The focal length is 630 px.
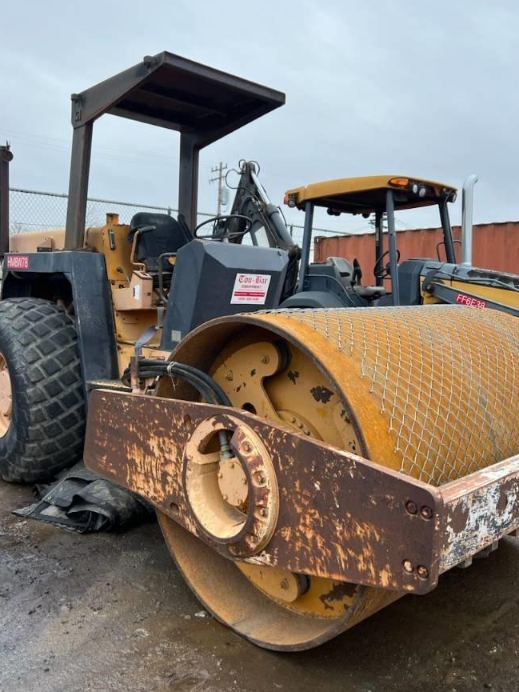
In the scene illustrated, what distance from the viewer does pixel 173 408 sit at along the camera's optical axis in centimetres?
217

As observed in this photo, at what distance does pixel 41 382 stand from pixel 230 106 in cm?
214

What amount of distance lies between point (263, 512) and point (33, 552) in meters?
1.79

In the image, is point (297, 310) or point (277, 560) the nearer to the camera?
point (277, 560)

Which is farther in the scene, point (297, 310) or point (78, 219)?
point (78, 219)

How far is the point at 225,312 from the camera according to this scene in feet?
11.5

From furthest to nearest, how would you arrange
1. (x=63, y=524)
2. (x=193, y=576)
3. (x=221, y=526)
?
(x=63, y=524)
(x=193, y=576)
(x=221, y=526)

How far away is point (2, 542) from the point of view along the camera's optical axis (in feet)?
10.6

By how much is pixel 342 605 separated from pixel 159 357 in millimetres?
1827

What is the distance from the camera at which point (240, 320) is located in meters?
2.10

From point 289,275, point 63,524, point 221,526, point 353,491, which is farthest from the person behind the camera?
point 289,275

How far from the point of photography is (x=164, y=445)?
223 centimetres

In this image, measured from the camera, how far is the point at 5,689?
2072 mm

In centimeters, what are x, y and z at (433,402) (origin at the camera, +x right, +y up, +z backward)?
(55, -18, -200)

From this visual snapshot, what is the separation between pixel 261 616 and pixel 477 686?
77 centimetres

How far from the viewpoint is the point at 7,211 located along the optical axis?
4.57 m

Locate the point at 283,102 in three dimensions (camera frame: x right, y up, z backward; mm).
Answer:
(152, 1546, -4053)

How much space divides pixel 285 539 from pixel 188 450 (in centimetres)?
47

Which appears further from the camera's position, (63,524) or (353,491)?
(63,524)

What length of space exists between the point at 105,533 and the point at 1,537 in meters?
0.54

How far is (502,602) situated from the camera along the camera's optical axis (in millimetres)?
2671

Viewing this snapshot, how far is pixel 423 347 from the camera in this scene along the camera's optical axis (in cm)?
218

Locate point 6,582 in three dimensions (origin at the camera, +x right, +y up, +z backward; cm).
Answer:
(-114, -107, -282)
